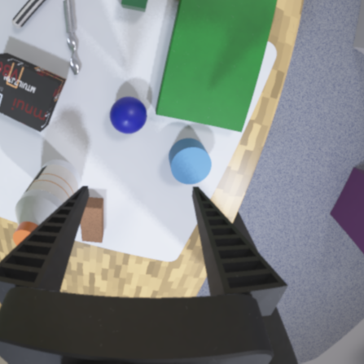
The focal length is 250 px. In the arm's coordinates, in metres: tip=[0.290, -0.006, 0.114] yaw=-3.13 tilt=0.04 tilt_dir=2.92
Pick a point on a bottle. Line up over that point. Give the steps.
Bottle: pixel (45, 195)
Spot straight below the gripper: (141, 138)
Error right in the image ≈ -0.095 m
Error up in the image ≈ -0.028 m
Image right, in the arm's axes = (cos(yaw), sin(yaw)) = (cos(-3.13), sin(-3.13)) = (-1.000, -0.012)
Image up, in the arm's axes = (-sin(yaw), cos(yaw)) = (0.012, -1.000)
Move = error right * image right + error up * image up = -0.095 * (-1.000, -0.012) + (-0.028) * (0.012, -1.000) = (0.095, 0.029) m
New position = tip + move = (0.290, -0.006) + (0.095, 0.029) = (0.385, 0.023) m
Length of the move = sqrt(0.095^2 + 0.029^2) = 0.099 m
Lined up already (within 0.02 m)? 0.099 >= 0.02, so no
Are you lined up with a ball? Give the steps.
Ball: pixel (128, 115)
Spot straight below the gripper: (141, 138)
Error right in the image ≈ -0.012 m
Error up in the image ≈ 0.038 m
Image right, in the arm's axes = (cos(yaw), sin(yaw)) = (cos(-3.13), sin(-3.13)) = (-1.000, -0.012)
Image up, in the arm's axes = (-sin(yaw), cos(yaw)) = (0.012, -1.000)
Move = error right * image right + error up * image up = -0.012 * (-1.000, -0.012) + 0.038 * (0.012, -1.000) = (0.012, -0.038) m
New position = tip + move = (0.290, -0.006) + (0.012, -0.038) = (0.302, -0.044) m
Length of the move = sqrt(0.012^2 + (-0.038)^2) = 0.040 m
Lined up (within 0.02 m)? 0.040 >= 0.02, so no
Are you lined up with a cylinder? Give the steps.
Cylinder: pixel (189, 161)
Spot straight below the gripper: (141, 138)
Error right in the image ≈ 0.054 m
Error up in the image ≈ -0.018 m
Image right, in the arm's axes = (cos(yaw), sin(yaw)) = (cos(-3.13), sin(-3.13)) = (-1.000, -0.012)
Image up, in the arm's axes = (-sin(yaw), cos(yaw)) = (0.012, -1.000)
Move = error right * image right + error up * image up = 0.054 * (-1.000, -0.012) + (-0.018) * (0.012, -1.000) = (-0.054, 0.017) m
New position = tip + move = (0.290, -0.006) + (-0.054, 0.017) = (0.236, 0.011) m
Length of the move = sqrt((-0.054)^2 + 0.017^2) = 0.057 m
Lined up (within 0.02 m)? 0.057 >= 0.02, so no
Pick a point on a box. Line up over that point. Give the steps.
Box: pixel (93, 221)
Spot straight below the gripper: (141, 138)
Error right in the image ≈ -0.064 m
Error up in the image ≈ -0.103 m
Image right, in the arm's axes = (cos(yaw), sin(yaw)) = (cos(-3.13), sin(-3.13)) = (-1.000, -0.012)
Image up, in the arm's axes = (-sin(yaw), cos(yaw)) = (0.012, -1.000)
Move = error right * image right + error up * image up = -0.064 * (-1.000, -0.012) + (-0.103) * (0.012, -1.000) = (0.063, 0.104) m
New position = tip + move = (0.290, -0.006) + (0.063, 0.104) = (0.353, 0.098) m
Length of the move = sqrt(0.063^2 + 0.104^2) = 0.122 m
Lined up already (within 0.02 m)? 0.122 >= 0.02, so no
